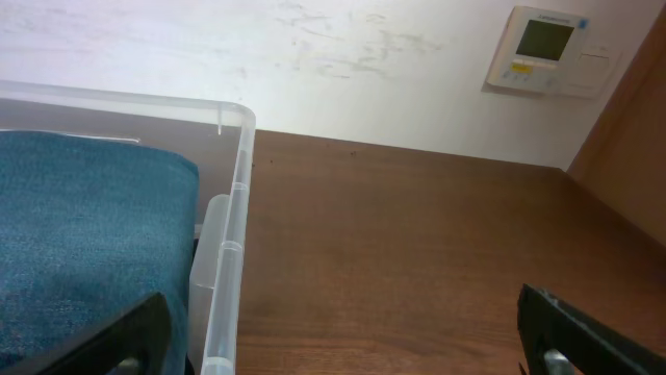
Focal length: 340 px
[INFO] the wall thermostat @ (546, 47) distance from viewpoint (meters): 0.535
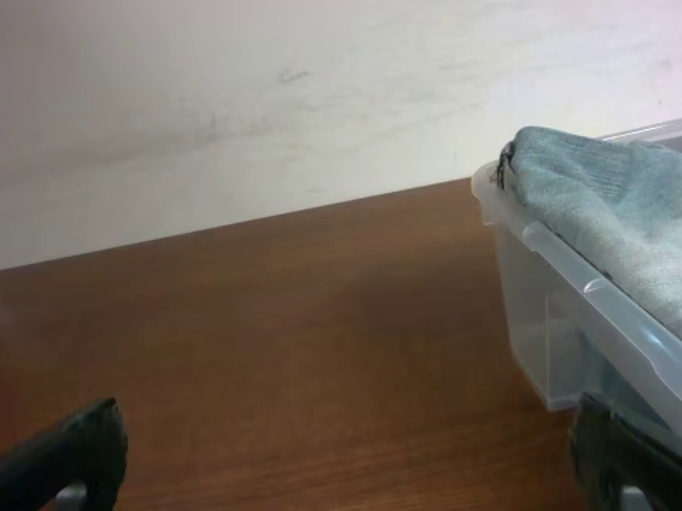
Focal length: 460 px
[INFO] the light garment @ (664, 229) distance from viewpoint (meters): 0.198
